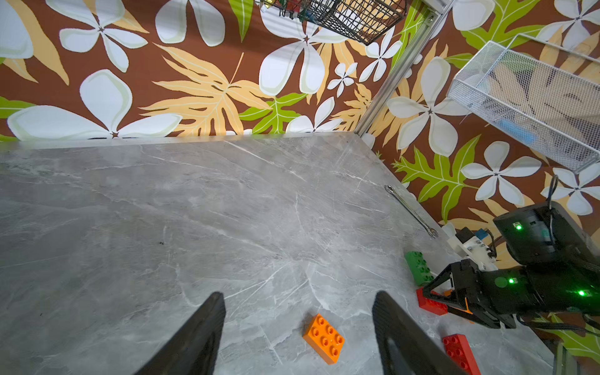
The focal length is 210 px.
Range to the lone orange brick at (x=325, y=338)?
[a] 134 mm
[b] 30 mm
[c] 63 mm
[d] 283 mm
d
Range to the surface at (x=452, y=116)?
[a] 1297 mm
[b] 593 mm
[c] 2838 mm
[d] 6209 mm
b
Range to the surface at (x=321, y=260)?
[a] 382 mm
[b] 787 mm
a
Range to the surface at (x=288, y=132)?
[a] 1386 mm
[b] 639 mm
b
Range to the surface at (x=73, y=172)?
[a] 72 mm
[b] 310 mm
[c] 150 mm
b
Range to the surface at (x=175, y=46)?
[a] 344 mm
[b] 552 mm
a
